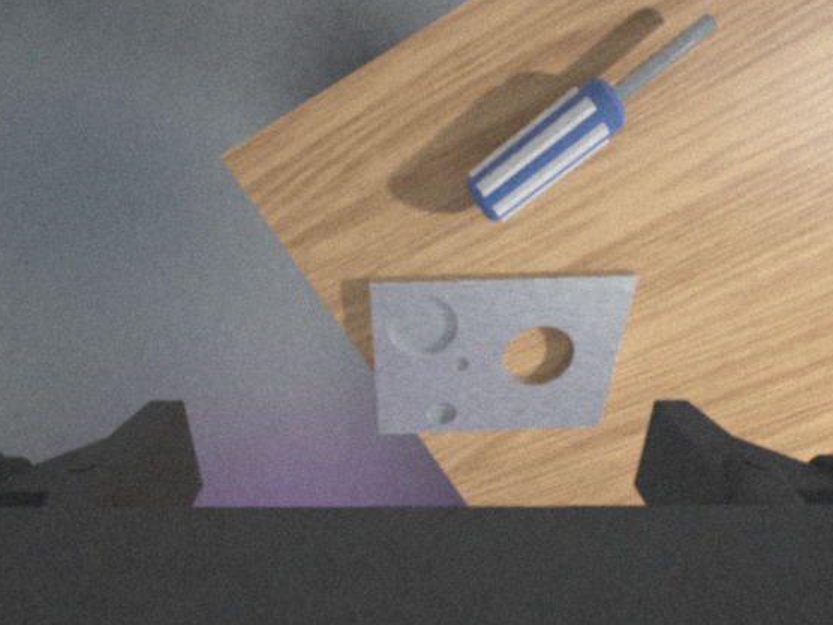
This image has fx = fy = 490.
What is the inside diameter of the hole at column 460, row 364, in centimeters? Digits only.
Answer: 1
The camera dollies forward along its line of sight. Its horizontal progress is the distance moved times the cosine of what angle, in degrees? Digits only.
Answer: 61
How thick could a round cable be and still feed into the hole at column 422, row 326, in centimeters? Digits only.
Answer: 4
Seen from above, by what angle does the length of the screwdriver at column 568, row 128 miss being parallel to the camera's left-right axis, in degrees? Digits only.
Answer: 39
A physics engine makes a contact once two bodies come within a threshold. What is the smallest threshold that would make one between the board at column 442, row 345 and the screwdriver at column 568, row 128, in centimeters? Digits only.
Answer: 3
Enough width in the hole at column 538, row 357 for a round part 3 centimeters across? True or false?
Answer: True.
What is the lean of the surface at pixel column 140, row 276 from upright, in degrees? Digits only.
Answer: 90
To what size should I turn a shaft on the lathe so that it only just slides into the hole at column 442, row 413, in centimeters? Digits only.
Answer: 2
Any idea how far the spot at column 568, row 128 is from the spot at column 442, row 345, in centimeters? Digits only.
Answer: 13
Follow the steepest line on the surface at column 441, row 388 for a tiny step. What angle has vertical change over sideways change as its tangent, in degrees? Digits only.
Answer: 0
